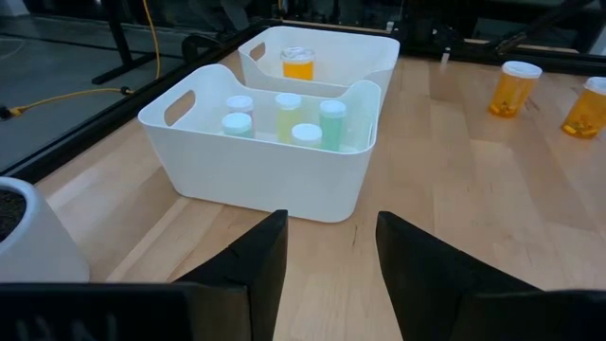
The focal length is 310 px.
Question: What's the left-right and up-down distance between where the gripper is pointing and the white pot seen at column 41, row 255? No need to be exact.
Answer: 160 millimeters to the left; 47 millimeters down

Question: Distance from the jaw tips to the white pot seen at column 41, row 255 along the approach axis? No need to be exact.
Answer: about 49 millimeters

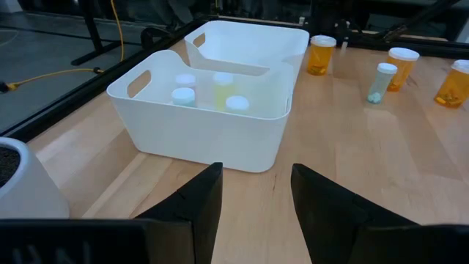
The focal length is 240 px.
Question: What's the left-right and up-down distance between where the gripper is pointing and the white cap seen at column 401, row 53? No need to be exact.
Answer: 268 millimeters to the right; 47 millimeters up

Question: Distance from the jaw tips to the white cap seen at column 401, row 53 along the approach axis? No need to be exact.
Answer: about 326 millimeters

